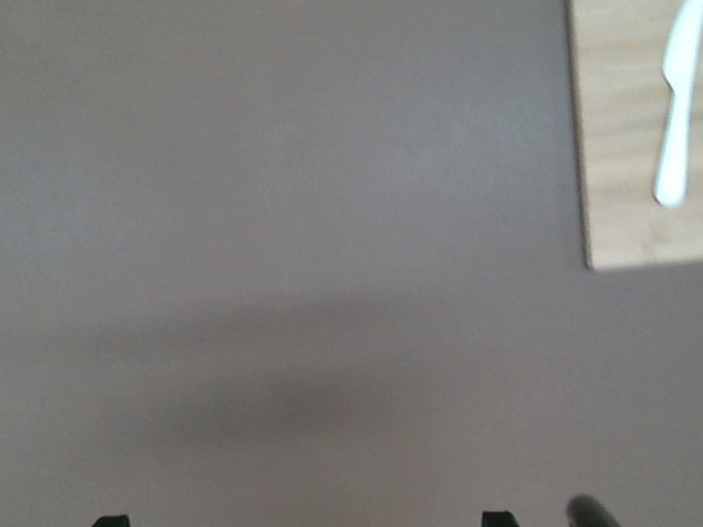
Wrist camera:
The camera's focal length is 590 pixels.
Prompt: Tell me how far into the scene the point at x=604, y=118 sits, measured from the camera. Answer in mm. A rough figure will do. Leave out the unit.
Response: 510

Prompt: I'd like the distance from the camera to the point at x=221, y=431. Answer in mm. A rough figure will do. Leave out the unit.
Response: 575

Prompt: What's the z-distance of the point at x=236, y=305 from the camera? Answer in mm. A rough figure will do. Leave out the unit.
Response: 563

